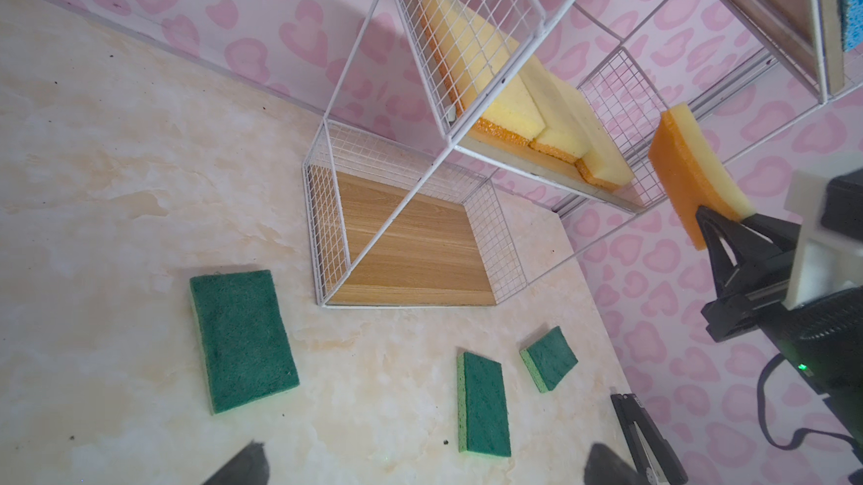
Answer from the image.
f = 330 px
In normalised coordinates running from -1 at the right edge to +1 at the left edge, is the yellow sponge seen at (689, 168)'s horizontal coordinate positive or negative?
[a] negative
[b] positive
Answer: [a] negative
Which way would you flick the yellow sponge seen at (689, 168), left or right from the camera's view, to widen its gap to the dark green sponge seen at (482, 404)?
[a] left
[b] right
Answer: [b] right
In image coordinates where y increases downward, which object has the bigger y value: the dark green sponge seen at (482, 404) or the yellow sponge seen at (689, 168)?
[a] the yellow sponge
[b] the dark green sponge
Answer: [b] the dark green sponge
